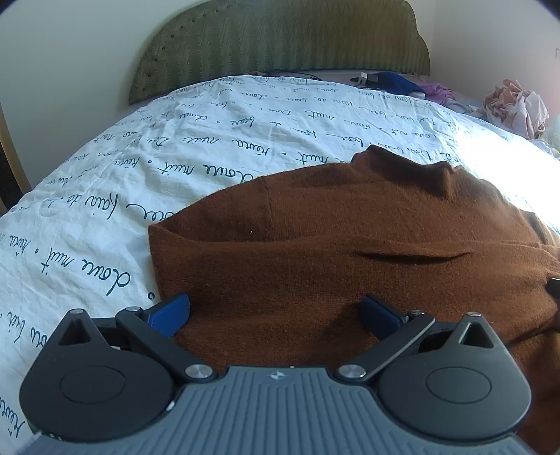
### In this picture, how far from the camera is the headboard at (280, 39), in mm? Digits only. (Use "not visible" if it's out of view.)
823

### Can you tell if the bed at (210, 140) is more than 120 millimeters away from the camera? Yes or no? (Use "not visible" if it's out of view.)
Yes

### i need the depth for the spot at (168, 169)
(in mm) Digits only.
235

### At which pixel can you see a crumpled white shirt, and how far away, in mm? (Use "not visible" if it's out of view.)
not visible

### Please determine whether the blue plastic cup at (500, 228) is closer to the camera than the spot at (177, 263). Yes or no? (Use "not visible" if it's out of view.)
not visible

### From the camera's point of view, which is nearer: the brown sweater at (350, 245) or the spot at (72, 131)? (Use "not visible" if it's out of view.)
brown sweater at (350, 245)

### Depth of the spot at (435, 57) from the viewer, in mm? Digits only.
1459

